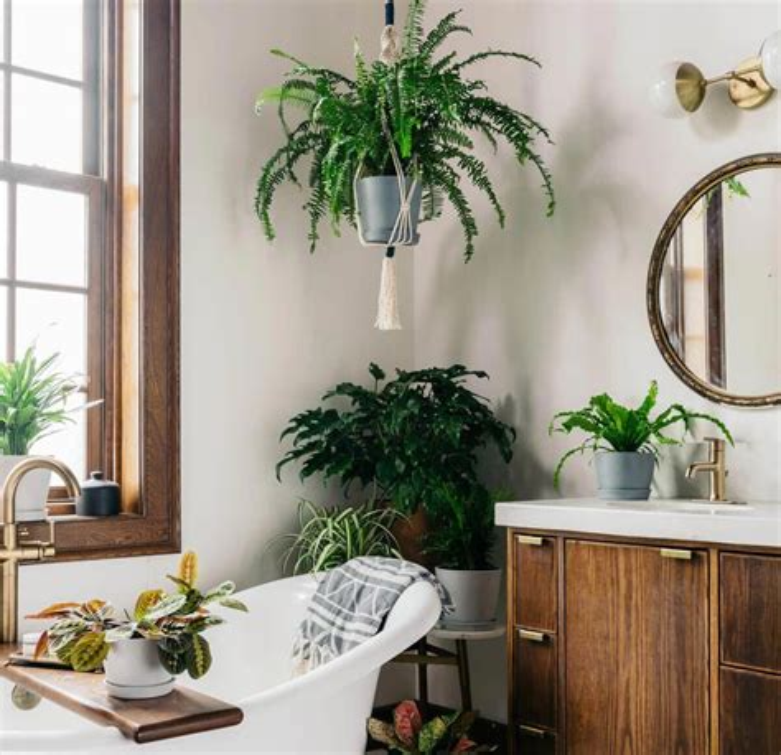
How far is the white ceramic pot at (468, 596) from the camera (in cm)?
316.0
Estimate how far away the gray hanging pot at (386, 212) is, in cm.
312.3
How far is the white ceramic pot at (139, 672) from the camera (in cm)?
200.0
